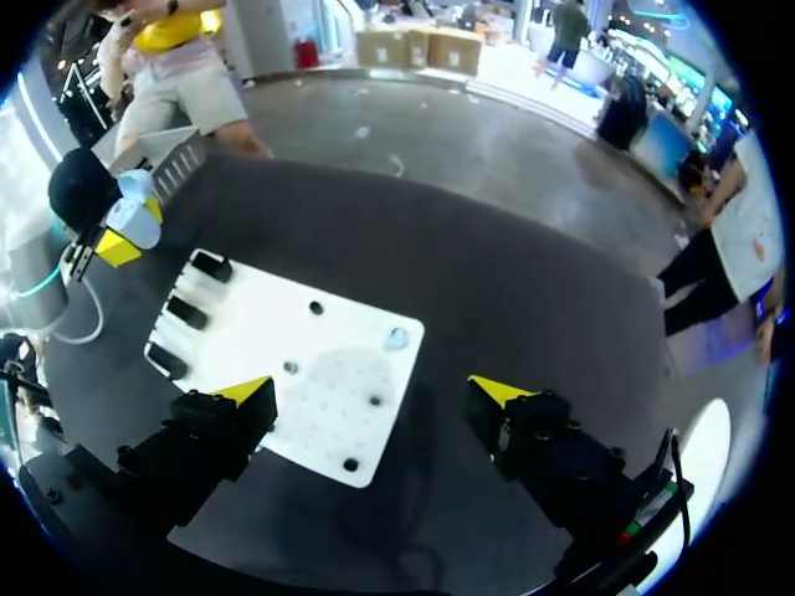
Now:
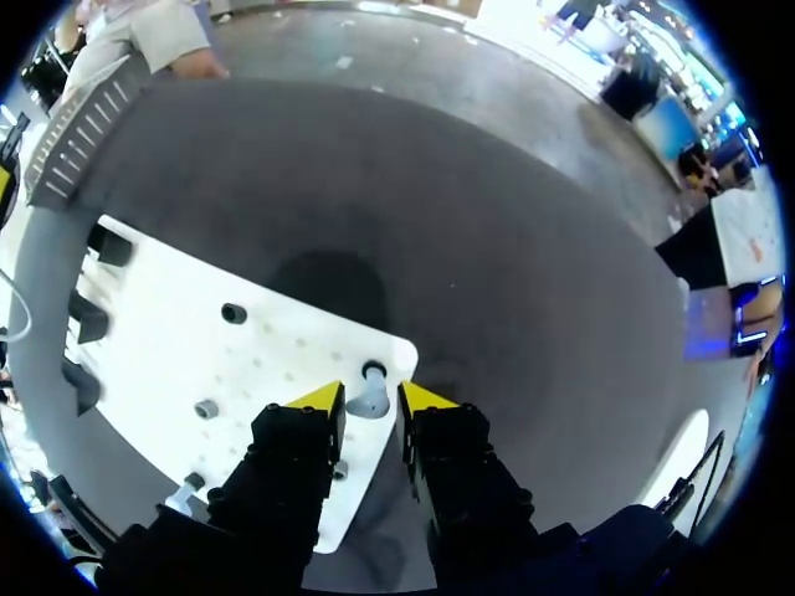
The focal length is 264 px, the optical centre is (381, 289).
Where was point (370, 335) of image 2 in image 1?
[400, 319]
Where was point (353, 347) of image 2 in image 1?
[390, 325]
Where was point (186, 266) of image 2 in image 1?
[284, 284]
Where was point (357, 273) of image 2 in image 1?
[391, 288]
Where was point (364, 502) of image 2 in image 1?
[396, 434]
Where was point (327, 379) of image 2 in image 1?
[375, 343]
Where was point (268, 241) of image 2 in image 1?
[339, 272]
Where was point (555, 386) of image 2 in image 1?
[524, 355]
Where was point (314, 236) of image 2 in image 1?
[366, 269]
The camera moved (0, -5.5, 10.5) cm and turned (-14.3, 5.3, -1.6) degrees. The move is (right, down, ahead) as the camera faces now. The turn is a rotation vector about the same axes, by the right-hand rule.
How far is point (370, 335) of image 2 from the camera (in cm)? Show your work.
In image 1: (400, 319)
Lens distortion: small
Without the rotation = (400, 319) rotated by (14.3, -5.3, 1.6) degrees = (376, 253)
Parallax in y = 253 - 335 = -82 px
Pixels from centre = 253 - 289 = -36 px
Depth = (focal length × move down - pixels from centre × move ahead) / parallax = (264 × (-5.5) - (-36) × 10.5) / (-82) = (-1452 - (-378)) / (-82) = -1074 / (-82) = 13.1 cm
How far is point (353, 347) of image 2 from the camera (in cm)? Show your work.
In image 1: (390, 325)
Lens distortion: small
Without the rotation = (390, 325) rotated by (14.3, -5.3, 1.6) degrees = (365, 259)
Parallax in y = 259 - 347 = -88 px
Pixels from centre = 259 - 289 = -30 px
Depth = (focal length × move down - pixels from centre × move ahead) / parallax = (264 × (-5.5) - (-30) × 10.5) / (-88) = (-1452 - (-315)) / (-88) = -1137 / (-88) = 12.9 cm
